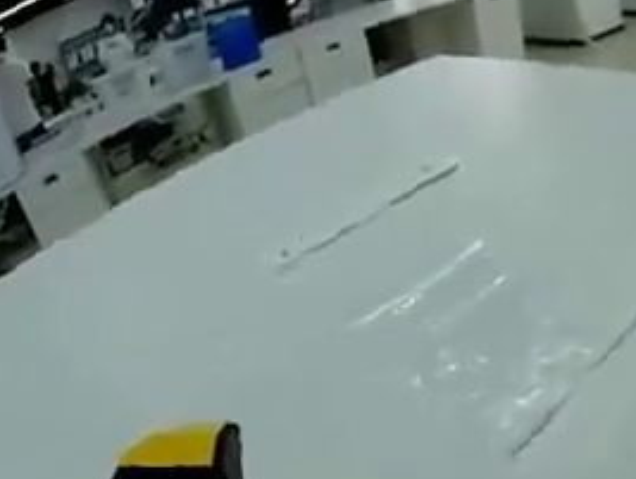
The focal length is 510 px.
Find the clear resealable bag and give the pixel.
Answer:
[499,346]

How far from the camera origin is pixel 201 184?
100.1 centimetres

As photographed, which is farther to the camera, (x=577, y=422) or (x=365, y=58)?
(x=365, y=58)

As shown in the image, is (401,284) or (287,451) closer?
(287,451)

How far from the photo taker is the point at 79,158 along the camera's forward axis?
7.179ft

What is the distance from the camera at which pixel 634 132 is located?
591 mm

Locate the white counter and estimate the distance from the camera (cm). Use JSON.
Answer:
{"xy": [158, 406], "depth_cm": 47.8}

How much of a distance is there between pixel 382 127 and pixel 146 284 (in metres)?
0.511

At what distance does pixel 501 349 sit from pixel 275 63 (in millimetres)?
2390

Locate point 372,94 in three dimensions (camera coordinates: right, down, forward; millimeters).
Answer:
(120, -339, 1156)

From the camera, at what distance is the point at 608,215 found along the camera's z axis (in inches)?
18.14

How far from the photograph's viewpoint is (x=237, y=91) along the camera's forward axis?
8.172 feet

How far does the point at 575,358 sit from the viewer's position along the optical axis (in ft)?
1.107

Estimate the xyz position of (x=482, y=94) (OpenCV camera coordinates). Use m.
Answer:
(0.312, -0.285, 0.917)

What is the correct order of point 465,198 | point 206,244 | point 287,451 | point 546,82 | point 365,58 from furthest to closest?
point 365,58
point 546,82
point 206,244
point 465,198
point 287,451

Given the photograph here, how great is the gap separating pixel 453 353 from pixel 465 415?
66 mm

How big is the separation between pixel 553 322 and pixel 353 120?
73.4 centimetres

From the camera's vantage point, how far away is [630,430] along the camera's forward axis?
266mm

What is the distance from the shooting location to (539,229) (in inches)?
19.14
